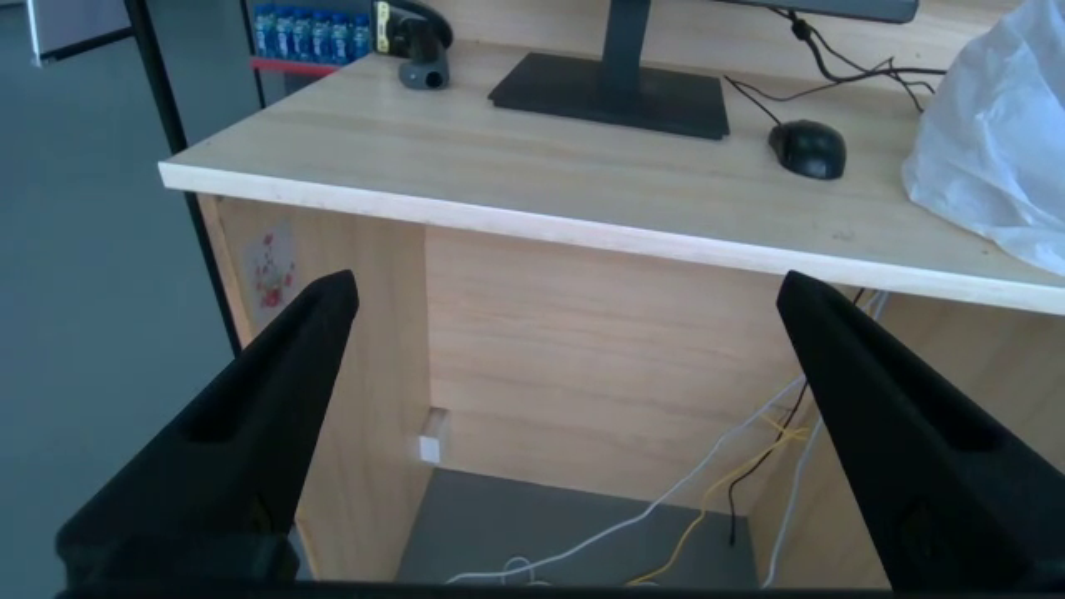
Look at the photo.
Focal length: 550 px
Starting your eye at the mouse seen at (807, 143) in the image and moving it to the bottle seen at (323, 27), does your gaze move left or right?
=> left
If this photo were rotated 90 degrees clockwise, would the mouse seen at (807, 143) be above or below the bottle seen at (323, 27)?
=> below
Suppose a sound pulse were emitted from the camera. Which would it hit later, the mouse seen at (807, 143) or the bottle seen at (323, 27)?
=> the bottle
If you crop this photo from the top edge downward, is the mouse seen at (807, 143) the last of the two to be cut away, compared with the bottle seen at (323, 27)?
=> yes
Suppose the bag seen at (985, 163) gets nudged to the right in the picture; would it end up more centred?
=> no
